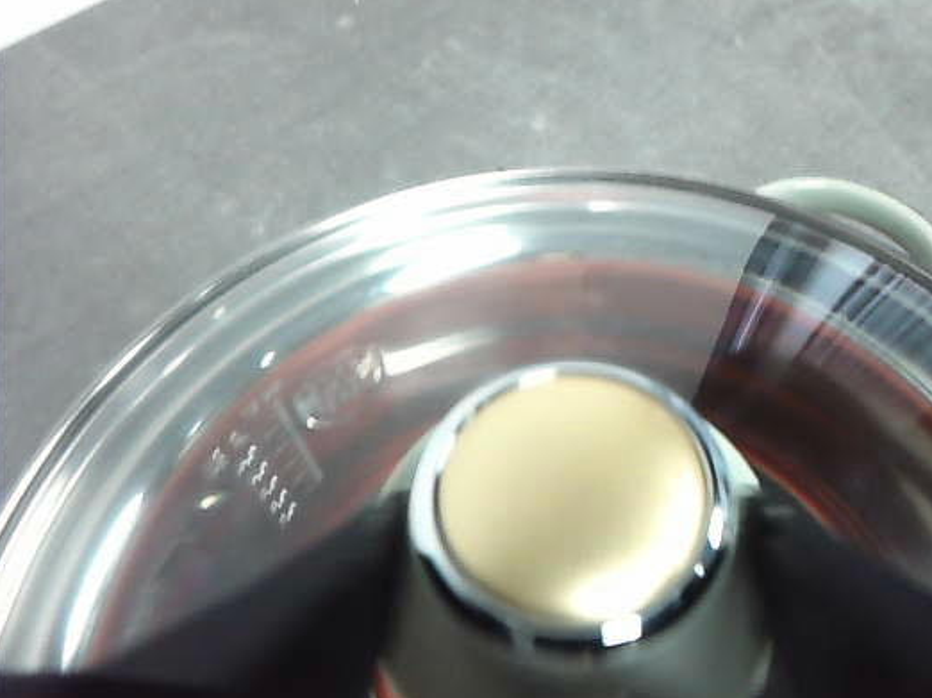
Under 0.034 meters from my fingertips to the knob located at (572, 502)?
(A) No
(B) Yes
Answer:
B
